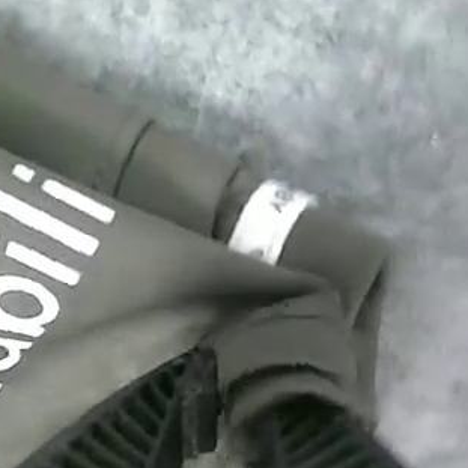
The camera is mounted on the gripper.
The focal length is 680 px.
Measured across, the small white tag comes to 1.0 cm.
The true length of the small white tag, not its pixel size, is 1.5 cm.
